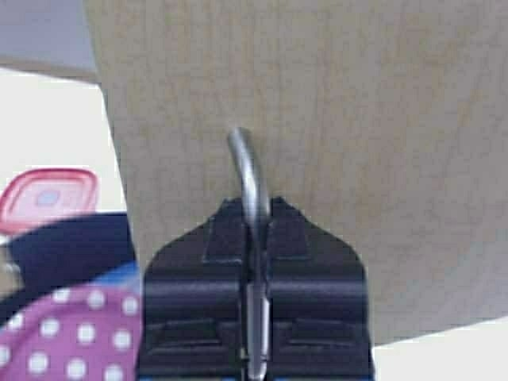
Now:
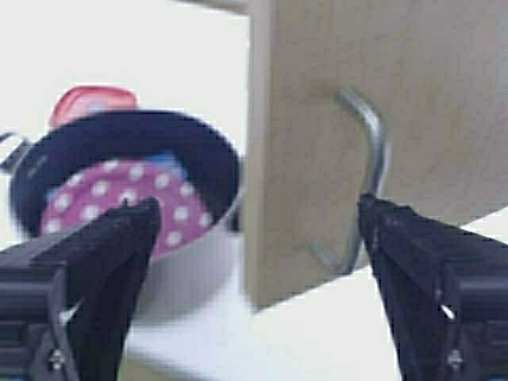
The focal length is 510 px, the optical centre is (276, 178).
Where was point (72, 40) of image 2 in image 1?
[15, 115]
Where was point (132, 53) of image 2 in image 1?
[87, 127]
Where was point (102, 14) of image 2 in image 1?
[48, 85]
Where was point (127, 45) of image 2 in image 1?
[80, 119]
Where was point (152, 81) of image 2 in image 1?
[112, 158]
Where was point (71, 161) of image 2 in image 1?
[10, 293]
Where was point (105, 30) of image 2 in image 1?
[54, 103]
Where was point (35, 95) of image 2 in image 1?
out of view
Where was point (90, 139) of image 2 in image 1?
[34, 262]
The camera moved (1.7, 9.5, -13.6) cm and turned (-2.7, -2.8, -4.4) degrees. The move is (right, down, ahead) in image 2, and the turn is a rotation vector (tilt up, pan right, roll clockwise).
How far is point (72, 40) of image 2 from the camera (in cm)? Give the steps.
In image 1: (15, 115)
Lens distortion: small
Without the rotation = (15, 115) rotated by (2.7, 2.8, 4.4) degrees = (50, 74)
Parallax in y = 74 − 40 = 34 px
Pixels from centre = 74 − 178 = -104 px
Depth = (focal length × move down − pixels from centre × move ahead) ÷ parallax = (510 × 9.5 − (-104) × (-13.6)) ÷ 34 = (4845 − 1414.4) ÷ 34 = 3430.6 ÷ 34 = 100.9 cm
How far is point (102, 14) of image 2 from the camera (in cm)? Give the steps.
In image 1: (48, 85)
Lens distortion: small
Without the rotation = (48, 85) rotated by (2.7, 2.8, 4.4) degrees = (84, 46)
Parallax in y = 46 − 14 = 32 px
Pixels from centre = 46 − 178 = -132 px
Depth = (focal length × move down − pixels from centre × move ahead) ÷ parallax = (510 × 9.5 − (-132) × (-13.6)) ÷ 32 = (4845 − 1795.2) ÷ 32 = 3049.8 ÷ 32 = 95.3 cm
